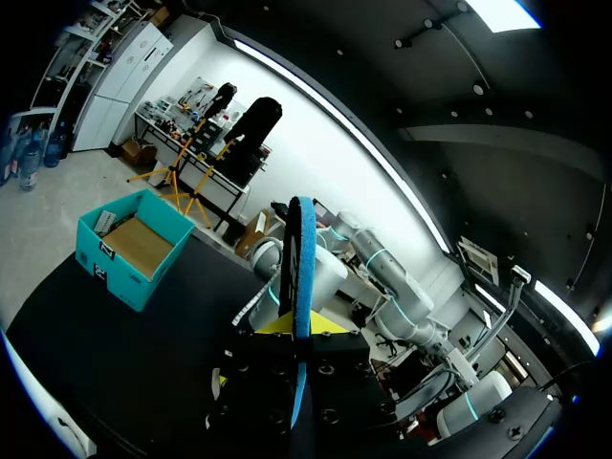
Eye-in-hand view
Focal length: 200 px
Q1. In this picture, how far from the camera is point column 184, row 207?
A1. 259 centimetres

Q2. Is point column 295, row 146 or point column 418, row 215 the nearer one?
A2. point column 295, row 146

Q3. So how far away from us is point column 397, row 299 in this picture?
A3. 54 centimetres

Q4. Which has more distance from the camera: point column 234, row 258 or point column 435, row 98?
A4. point column 435, row 98

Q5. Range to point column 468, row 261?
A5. 313 centimetres

